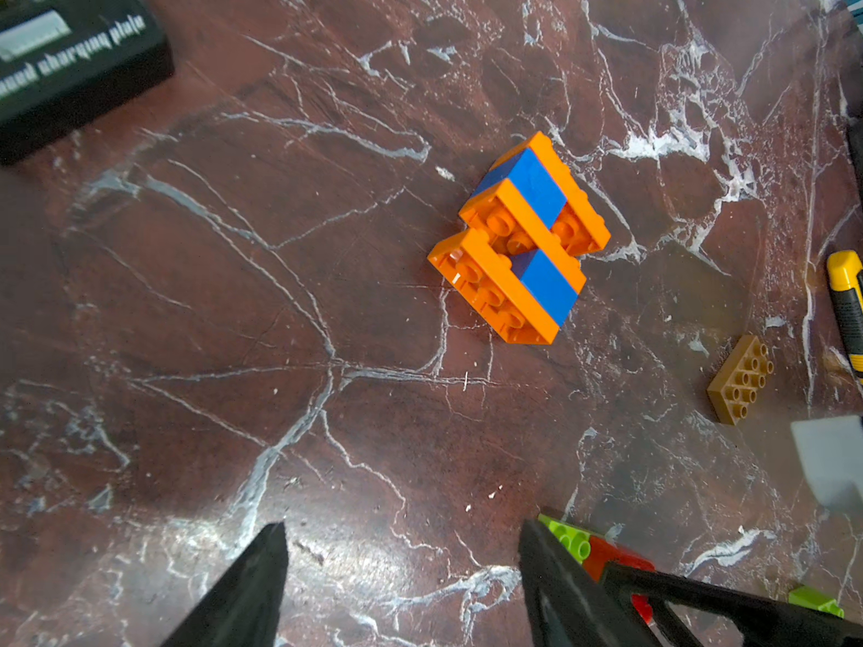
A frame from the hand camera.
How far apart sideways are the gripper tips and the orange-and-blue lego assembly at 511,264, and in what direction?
5 cm to the right.

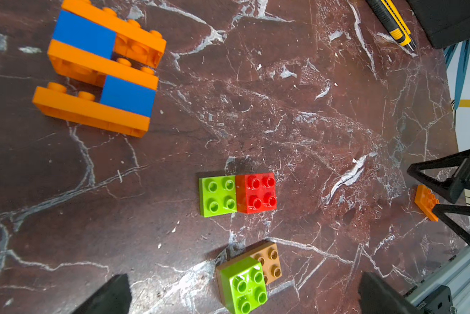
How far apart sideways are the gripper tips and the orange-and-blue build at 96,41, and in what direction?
10 cm to the left.

